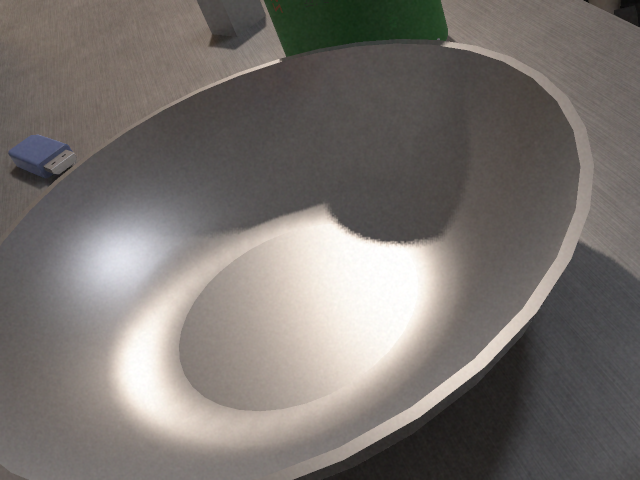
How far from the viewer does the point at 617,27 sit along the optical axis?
304 millimetres

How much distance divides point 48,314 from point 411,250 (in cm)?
11.5

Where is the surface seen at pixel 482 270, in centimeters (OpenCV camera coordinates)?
(4.5, 0.8, 21.2)

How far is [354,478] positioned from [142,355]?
8.6 cm

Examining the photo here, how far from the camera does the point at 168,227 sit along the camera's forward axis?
0.899 ft

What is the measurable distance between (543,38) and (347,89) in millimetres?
98

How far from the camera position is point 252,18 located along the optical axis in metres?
0.435

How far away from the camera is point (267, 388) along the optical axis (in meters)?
0.213

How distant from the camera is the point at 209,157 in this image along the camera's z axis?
283 millimetres

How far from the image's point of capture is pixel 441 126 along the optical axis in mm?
250

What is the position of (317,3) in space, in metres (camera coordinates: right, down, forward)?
(-0.001, -0.092, 0.298)

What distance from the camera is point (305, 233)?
0.860 feet

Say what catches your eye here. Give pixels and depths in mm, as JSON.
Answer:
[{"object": "bowl", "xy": [287, 266], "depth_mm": 252}]

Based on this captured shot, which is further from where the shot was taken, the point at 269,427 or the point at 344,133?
the point at 344,133

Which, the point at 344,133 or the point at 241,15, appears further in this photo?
the point at 241,15

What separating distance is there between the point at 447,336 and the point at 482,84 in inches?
3.24

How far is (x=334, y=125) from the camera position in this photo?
10.85 inches

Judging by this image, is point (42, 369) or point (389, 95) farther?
point (389, 95)
